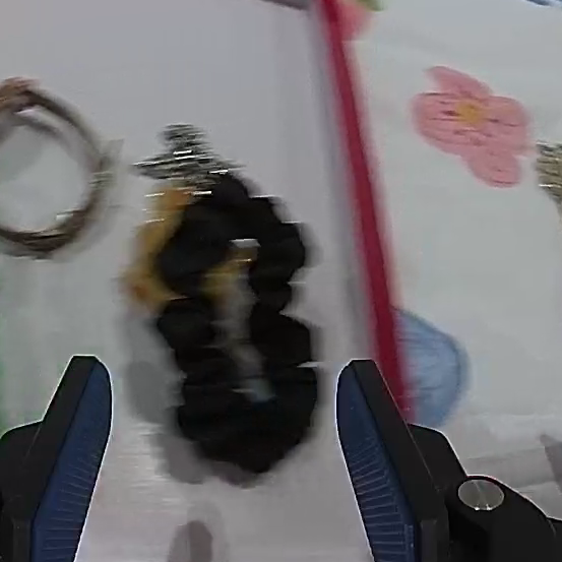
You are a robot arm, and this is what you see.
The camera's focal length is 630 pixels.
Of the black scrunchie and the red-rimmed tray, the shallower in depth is the black scrunchie.
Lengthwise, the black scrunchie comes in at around 9.1 cm.
